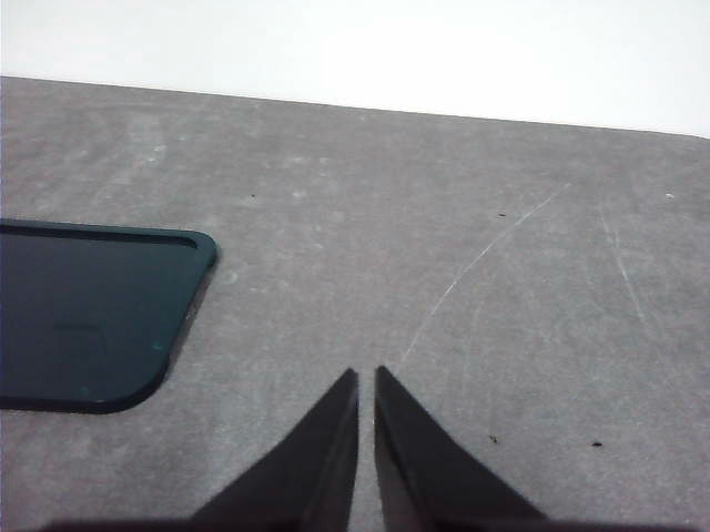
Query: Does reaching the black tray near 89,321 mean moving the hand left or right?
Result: Easy: left.
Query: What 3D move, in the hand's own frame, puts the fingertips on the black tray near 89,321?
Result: Shift 6.3 in left, 2.5 in down and 6.2 in forward.
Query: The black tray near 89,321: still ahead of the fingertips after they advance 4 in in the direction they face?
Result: yes
